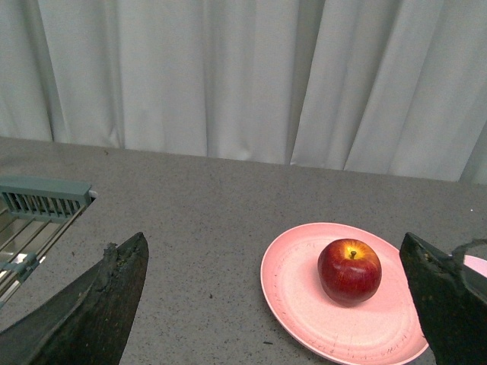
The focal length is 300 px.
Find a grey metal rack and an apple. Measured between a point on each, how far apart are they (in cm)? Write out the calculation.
Grey metal rack: pixel (38, 206), depth ≈ 61.7 cm
Apple: pixel (349, 269), depth ≈ 36.6 cm
Offset in the image plane ≈ 55.1 cm
Depth offset = 61.7 - 36.6 = 25.1 cm
Straight-line distance = √(offset in the image plane² + depth offset²) = √(55.1² + 25.1²) = 60.5 cm
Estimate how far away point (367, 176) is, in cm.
70.2
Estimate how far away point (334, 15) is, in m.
0.538
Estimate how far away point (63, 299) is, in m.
0.069
